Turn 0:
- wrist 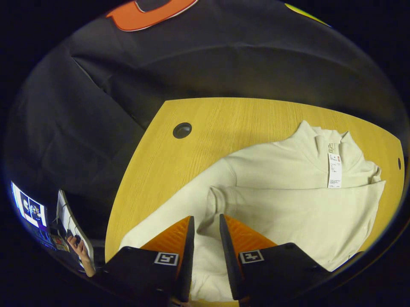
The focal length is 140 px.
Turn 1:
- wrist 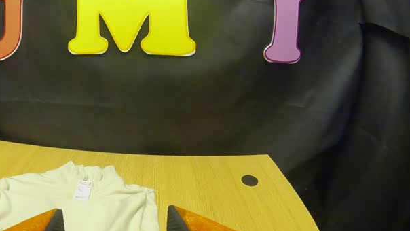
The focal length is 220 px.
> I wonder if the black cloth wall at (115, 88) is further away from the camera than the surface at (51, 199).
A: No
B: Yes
B: Yes
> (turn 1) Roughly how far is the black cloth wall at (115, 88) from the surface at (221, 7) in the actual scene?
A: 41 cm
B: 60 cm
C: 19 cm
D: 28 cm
A: 41 cm
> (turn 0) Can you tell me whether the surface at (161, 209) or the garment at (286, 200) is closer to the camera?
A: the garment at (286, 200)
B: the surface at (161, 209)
A: the garment at (286, 200)
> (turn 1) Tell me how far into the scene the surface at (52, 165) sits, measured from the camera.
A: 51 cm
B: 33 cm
A: 51 cm
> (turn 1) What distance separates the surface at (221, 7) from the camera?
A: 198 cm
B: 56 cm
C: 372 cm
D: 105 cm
B: 56 cm
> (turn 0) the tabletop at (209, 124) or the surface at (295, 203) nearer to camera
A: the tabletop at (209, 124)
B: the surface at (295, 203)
B: the surface at (295, 203)
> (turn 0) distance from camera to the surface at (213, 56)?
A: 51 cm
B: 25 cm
B: 25 cm
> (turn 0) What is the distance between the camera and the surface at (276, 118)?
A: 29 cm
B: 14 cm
A: 29 cm
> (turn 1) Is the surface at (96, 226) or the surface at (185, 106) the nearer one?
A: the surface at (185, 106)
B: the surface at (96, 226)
B: the surface at (96, 226)
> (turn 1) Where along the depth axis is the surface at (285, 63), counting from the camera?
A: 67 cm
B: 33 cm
A: 67 cm
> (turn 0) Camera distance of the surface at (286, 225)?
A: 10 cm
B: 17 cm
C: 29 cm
B: 17 cm
